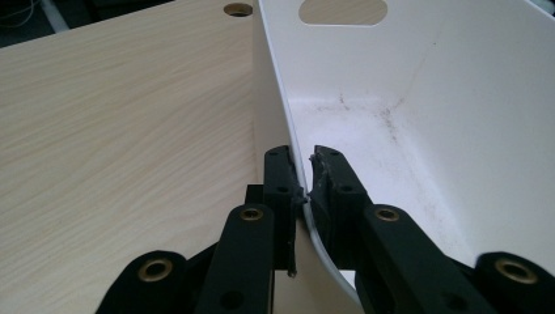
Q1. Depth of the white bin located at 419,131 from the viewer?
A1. 0.296 metres

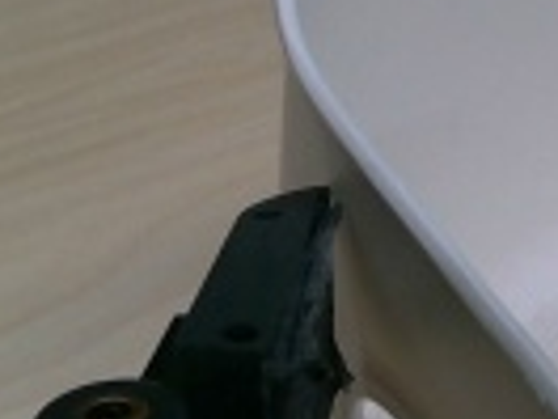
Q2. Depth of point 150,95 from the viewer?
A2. 0.302 metres

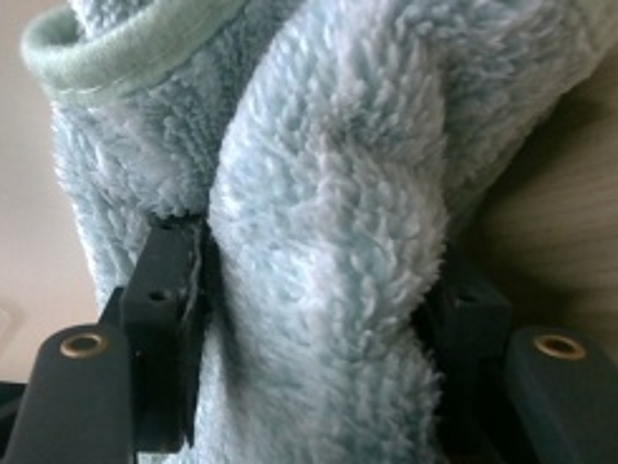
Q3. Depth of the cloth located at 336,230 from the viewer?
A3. 0.070 metres

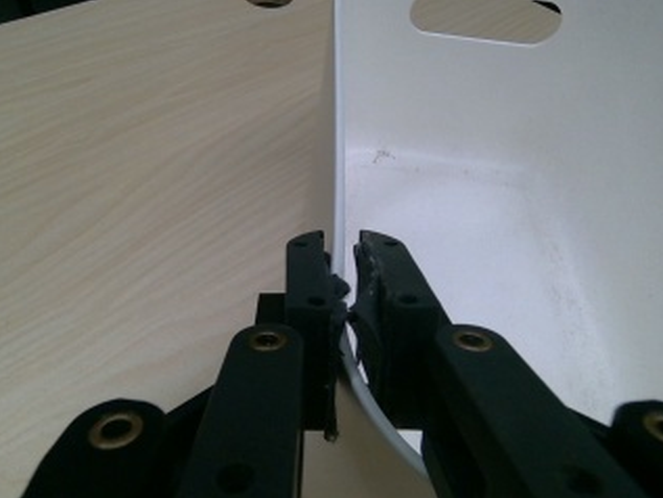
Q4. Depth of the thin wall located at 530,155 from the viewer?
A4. 0.314 metres

